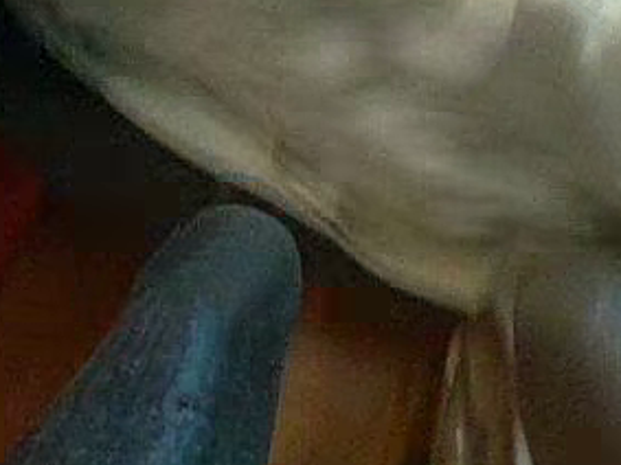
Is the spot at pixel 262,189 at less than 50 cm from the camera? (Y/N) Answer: Y
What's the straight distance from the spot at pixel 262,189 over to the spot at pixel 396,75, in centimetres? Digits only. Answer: 12.4
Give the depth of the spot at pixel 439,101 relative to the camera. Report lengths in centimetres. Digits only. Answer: 22.9
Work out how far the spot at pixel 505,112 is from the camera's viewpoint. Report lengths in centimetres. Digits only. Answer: 22.2
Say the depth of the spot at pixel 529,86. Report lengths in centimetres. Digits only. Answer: 20.7
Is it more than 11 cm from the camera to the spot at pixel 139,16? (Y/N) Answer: Y
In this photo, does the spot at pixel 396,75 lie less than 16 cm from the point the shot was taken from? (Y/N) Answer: N
